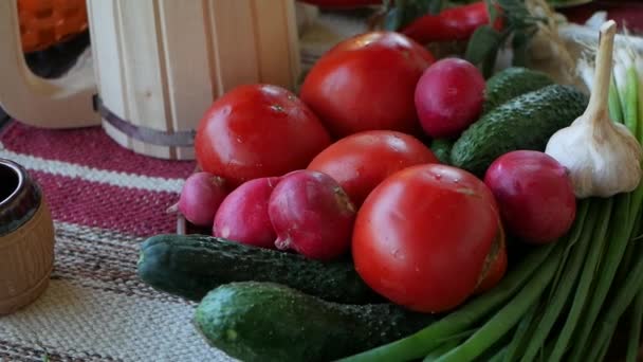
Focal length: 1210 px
Give your best guess for how wide the red radish at x=532, y=195 is. [centimetres] Tell me briefly. Answer: Probably around 5.0cm.
With the gripper opened to 10cm, will the red tomato at x=425, y=236 fit between the fingers? (yes/no) Answer: Yes
Determine the length of the green cucumber at x=241, y=265. [centimetres] Tell me briefly. Answer: It measures roughly 12.2cm.
